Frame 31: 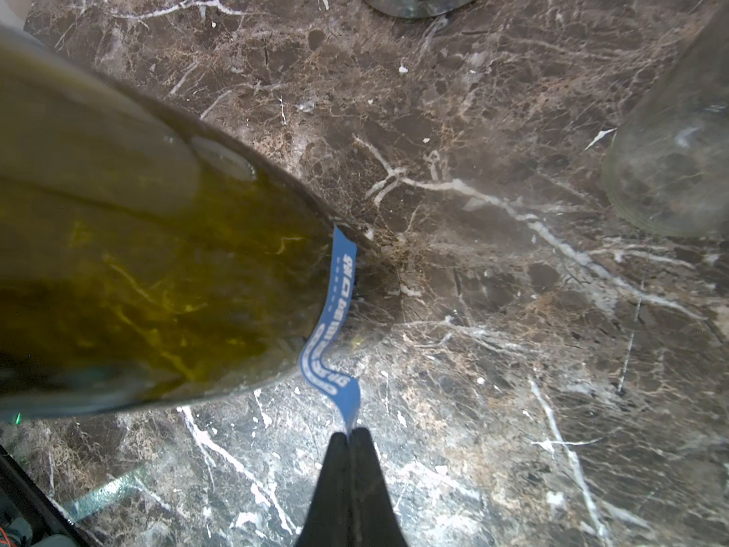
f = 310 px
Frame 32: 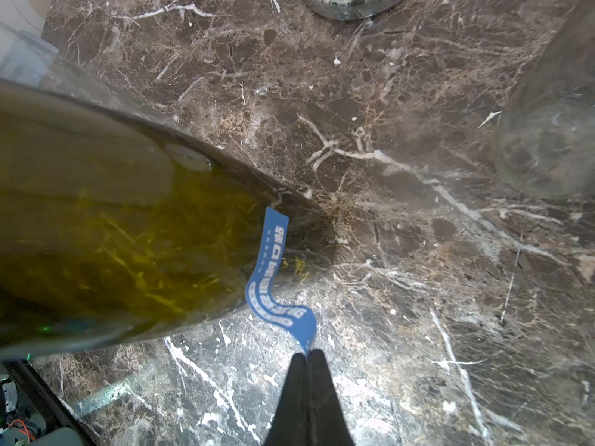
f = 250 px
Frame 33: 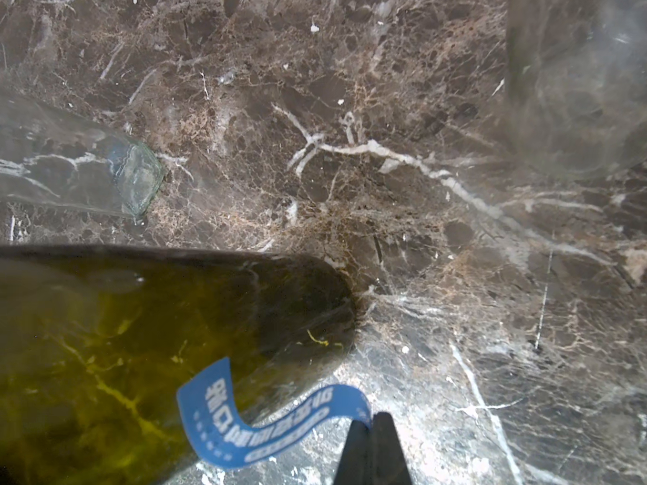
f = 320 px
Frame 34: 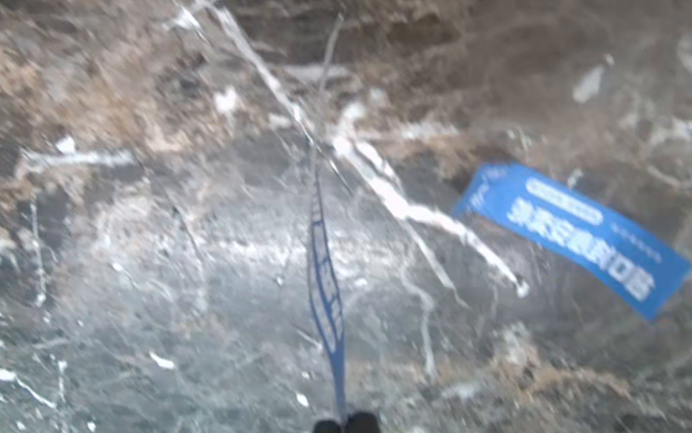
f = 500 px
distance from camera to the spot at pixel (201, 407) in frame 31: 254 mm.
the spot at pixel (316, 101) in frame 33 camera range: 227 mm.
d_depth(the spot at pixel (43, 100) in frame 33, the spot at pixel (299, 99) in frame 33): 163 mm.
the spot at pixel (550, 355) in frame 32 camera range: 154 mm.
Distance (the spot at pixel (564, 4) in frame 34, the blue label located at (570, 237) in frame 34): 69 mm.
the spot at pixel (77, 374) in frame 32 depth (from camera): 333 mm.
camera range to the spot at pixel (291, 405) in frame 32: 67 mm.
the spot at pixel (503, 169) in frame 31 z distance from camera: 203 mm.
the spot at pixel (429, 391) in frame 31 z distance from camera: 203 mm.
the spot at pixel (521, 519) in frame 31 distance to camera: 182 mm.
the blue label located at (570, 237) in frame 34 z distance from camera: 165 mm.
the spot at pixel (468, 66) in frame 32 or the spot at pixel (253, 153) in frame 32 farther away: The spot at pixel (253, 153) in frame 32.
